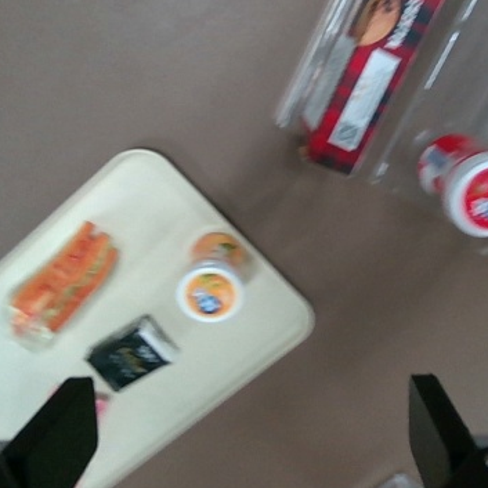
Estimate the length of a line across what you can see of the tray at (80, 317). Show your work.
Real size ≈ 27.5 cm
Opposite edges: (16, 247), (183, 431)
Size in pixels = √((183 - 16)² + (431 - 247)²) = 248 px
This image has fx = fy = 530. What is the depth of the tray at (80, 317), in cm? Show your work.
Distance = focal length × real size / size in pixels = 530 × 27.5 / 248 = 58.8 cm
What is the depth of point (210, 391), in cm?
59.0
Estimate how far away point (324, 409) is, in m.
0.610
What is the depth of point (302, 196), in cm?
52.3
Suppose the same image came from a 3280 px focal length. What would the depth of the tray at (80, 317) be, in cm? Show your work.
Distance = focal length × real size / size in pixels = 3280 × 27.5 / 248 = 363.7 cm
